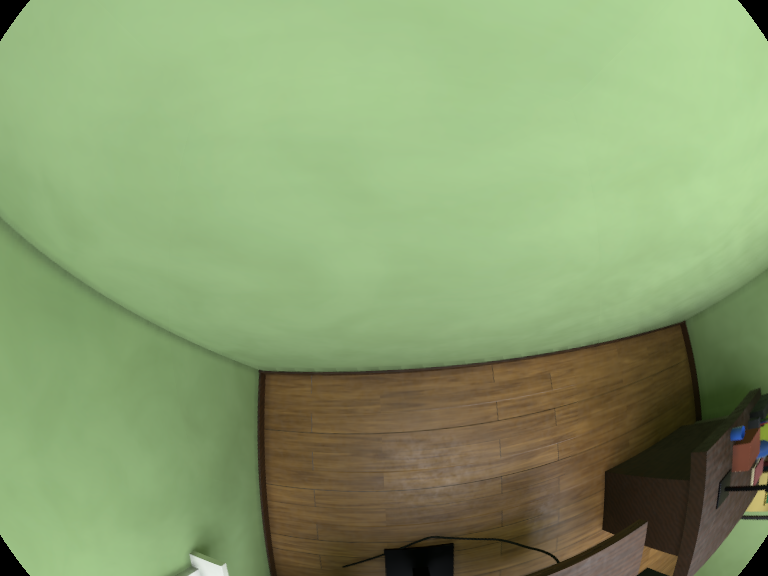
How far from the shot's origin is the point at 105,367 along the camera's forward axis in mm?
508

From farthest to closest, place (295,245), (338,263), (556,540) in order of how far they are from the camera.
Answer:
(556,540) > (338,263) > (295,245)

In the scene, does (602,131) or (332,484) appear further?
(332,484)

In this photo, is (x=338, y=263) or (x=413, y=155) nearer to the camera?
(x=413, y=155)

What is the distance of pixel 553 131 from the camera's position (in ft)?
0.749

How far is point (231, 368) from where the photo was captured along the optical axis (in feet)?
4.305

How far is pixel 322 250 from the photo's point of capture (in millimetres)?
436

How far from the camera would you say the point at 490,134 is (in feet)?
0.799

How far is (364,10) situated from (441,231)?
0.315m

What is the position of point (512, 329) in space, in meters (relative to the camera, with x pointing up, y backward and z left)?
(-0.158, -0.962, -0.489)

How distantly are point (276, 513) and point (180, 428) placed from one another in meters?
1.032

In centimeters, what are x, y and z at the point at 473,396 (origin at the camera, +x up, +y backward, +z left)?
(-69.8, -161.4, -57.6)

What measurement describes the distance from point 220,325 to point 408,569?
1825mm

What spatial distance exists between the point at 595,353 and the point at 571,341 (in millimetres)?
614

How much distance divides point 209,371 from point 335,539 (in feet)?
4.326

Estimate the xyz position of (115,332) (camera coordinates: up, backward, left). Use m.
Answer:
(-0.143, -0.574, 0.860)

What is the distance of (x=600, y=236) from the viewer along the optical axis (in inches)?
16.05

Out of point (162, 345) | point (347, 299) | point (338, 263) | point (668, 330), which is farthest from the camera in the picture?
point (668, 330)

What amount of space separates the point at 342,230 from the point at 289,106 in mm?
205

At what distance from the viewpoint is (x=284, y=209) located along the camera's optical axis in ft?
1.115

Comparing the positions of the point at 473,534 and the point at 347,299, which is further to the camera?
the point at 473,534

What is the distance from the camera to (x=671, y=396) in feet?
4.599

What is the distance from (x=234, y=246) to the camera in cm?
40.5
